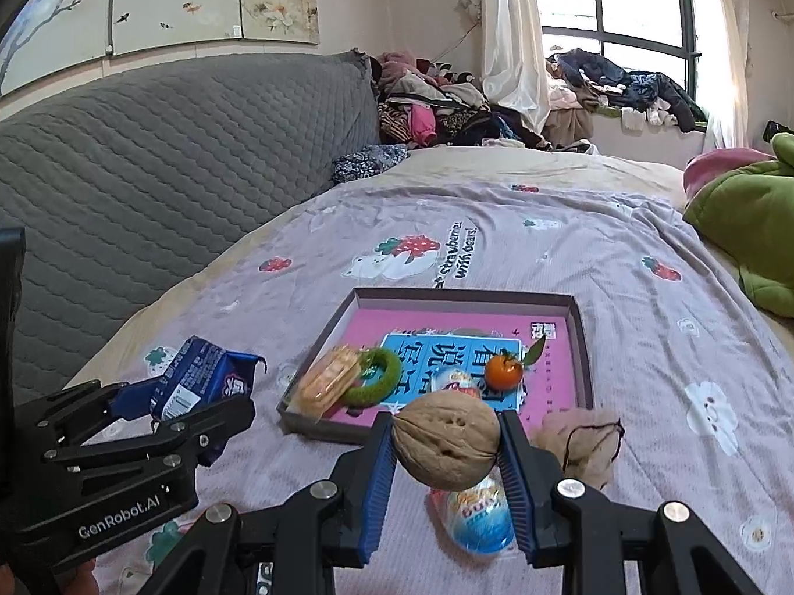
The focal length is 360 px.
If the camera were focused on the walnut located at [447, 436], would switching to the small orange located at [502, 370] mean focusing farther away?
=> yes
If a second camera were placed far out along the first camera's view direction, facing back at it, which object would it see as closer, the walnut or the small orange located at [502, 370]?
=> the small orange
